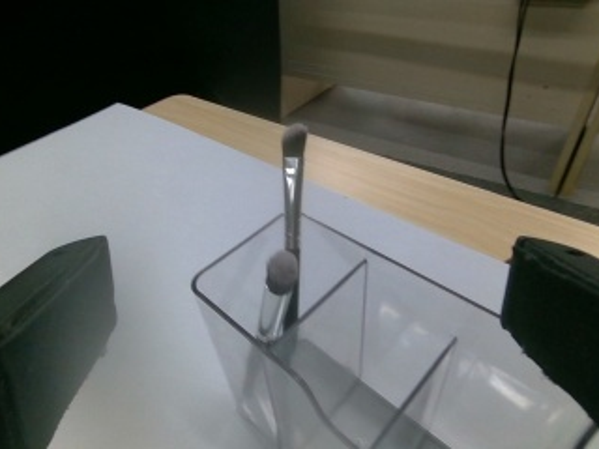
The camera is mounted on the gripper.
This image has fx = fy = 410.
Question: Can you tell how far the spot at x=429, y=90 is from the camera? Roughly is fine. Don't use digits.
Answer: five feet

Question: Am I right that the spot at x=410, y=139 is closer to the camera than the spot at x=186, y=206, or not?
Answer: no

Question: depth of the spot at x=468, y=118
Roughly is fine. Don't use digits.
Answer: six feet

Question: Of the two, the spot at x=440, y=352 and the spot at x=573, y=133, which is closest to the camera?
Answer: the spot at x=440, y=352

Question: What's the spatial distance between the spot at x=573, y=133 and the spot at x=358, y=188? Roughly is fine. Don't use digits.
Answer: four feet

